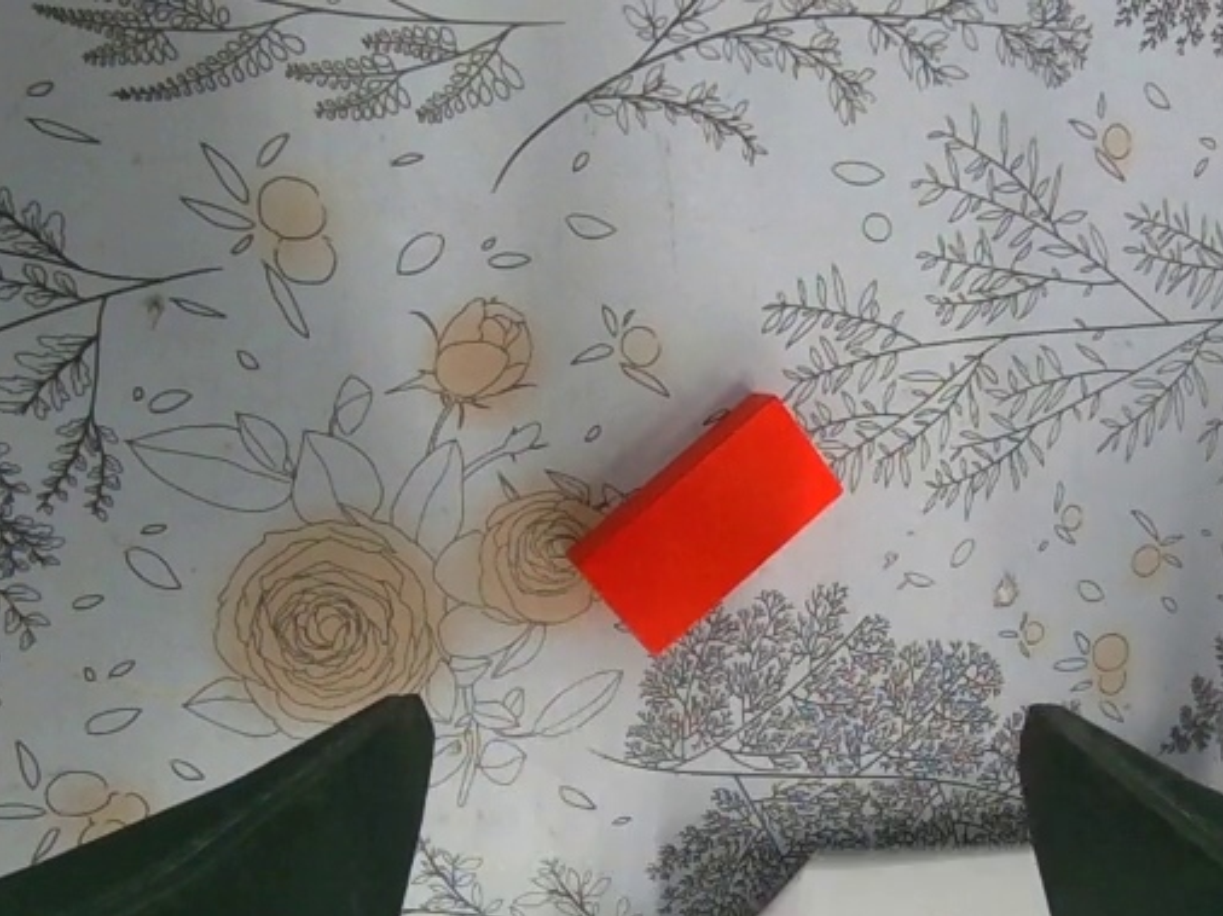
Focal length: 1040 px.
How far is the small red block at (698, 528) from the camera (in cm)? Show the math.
Real size ≈ 4.9 cm
Opposite edges: (609, 606), (805, 437)
Size in the image = √((805 - 609)² + (606 - 437)²) = 259 px
Depth = focal length × real size / size in the image = 1040 × 4.9 / 259 = 19.7 cm
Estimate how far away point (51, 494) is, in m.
0.168
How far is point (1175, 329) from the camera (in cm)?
24.3
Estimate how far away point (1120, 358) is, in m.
0.239
